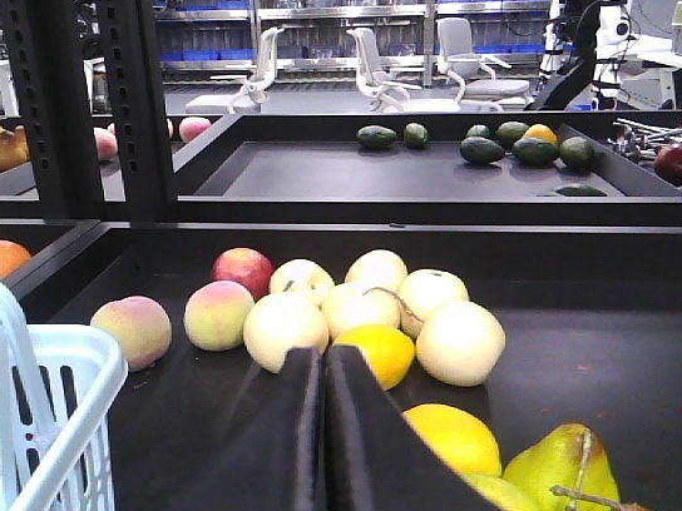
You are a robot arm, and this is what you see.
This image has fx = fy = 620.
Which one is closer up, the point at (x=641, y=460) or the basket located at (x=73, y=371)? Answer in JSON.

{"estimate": "basket located at (x=73, y=371)"}

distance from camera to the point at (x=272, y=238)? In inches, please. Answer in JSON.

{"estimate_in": 32.8}

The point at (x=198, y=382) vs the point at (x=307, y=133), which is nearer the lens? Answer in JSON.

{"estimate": "point at (x=198, y=382)"}

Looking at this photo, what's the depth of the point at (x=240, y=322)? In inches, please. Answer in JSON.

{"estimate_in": 26.2}

